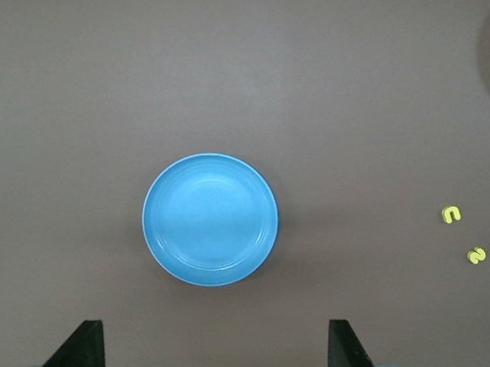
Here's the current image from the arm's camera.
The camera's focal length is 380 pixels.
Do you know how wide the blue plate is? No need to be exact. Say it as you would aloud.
Eight inches
